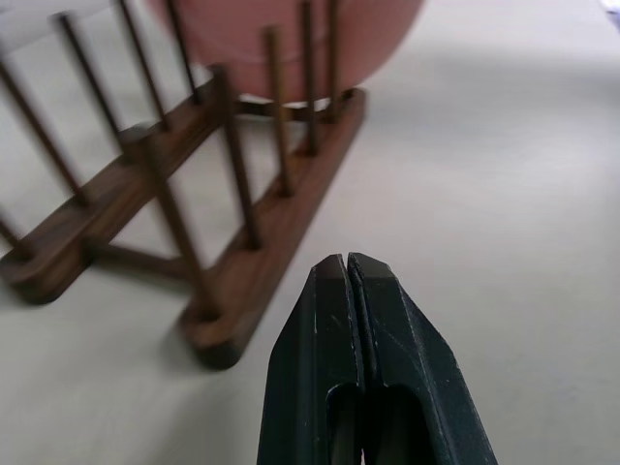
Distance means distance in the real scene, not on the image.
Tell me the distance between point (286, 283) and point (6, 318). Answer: 0.127m
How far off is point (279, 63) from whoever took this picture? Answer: 0.151m
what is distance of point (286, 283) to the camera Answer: 0.177m
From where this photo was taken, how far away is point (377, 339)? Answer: 0.065m
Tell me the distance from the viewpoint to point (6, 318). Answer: 0.170m
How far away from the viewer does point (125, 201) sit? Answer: 0.209m
